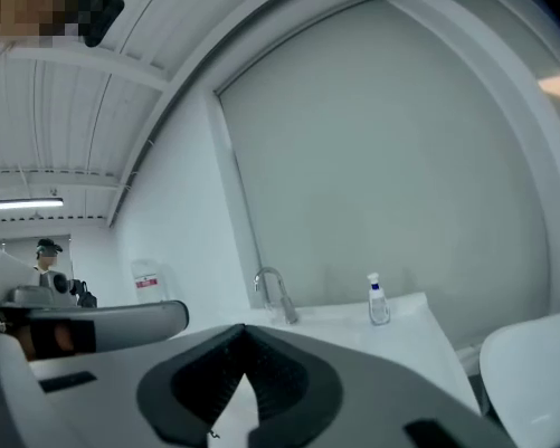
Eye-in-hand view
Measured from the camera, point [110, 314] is 2.3in away.
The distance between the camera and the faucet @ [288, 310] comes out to 24.3in.
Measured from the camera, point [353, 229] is 29.5in away.
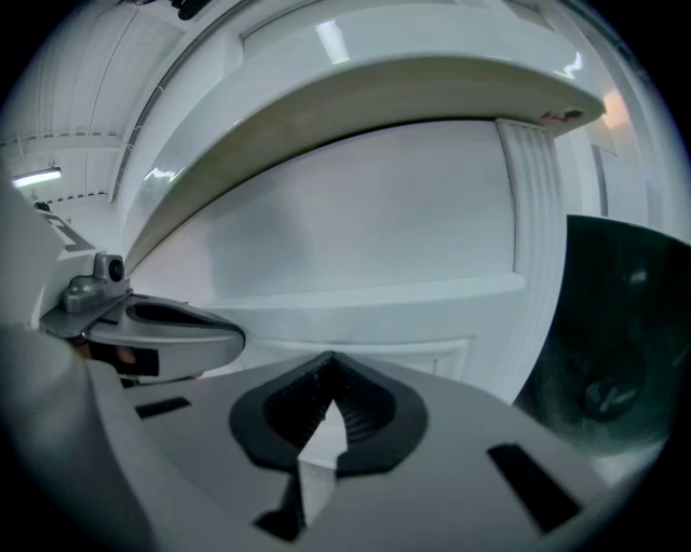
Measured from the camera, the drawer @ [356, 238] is 3.2in away.
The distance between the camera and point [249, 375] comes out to 2.6in.
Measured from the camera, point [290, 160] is 3.0in away.
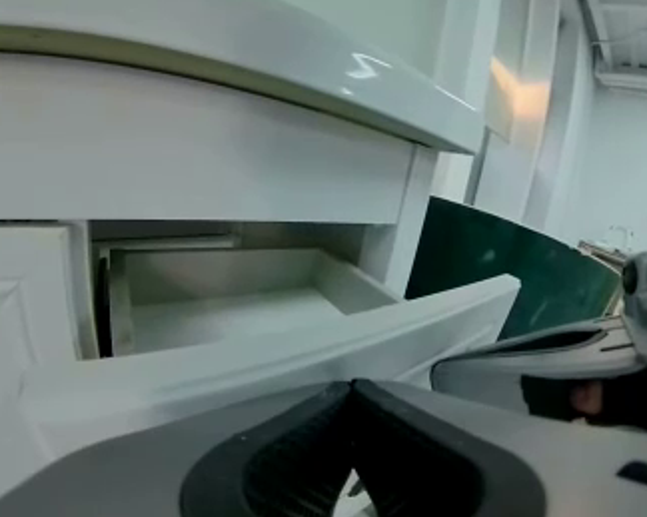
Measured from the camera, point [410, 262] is 13.8in away.
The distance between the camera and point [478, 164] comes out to 72.4in.
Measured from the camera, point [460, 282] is 17.8in away.
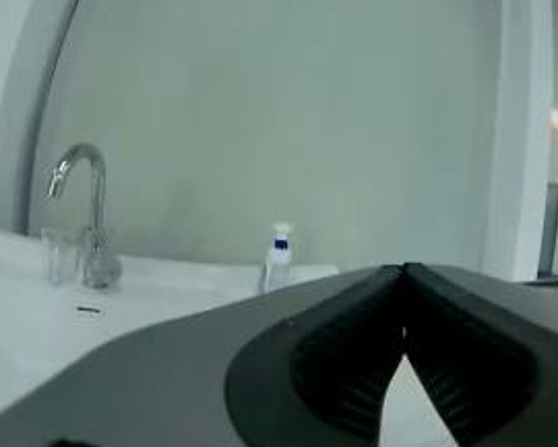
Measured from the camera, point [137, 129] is 30.1in away.
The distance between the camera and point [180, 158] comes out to 31.6in.
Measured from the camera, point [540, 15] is 31.9in away.
